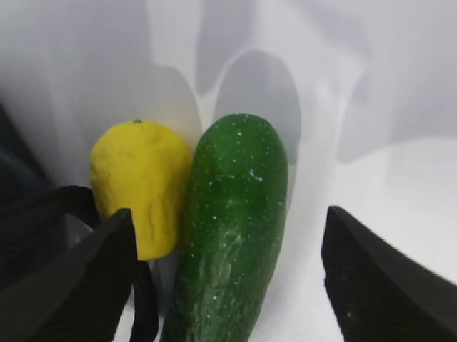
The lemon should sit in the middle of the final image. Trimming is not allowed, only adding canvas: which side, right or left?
Left.

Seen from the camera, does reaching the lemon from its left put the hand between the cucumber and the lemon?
No.

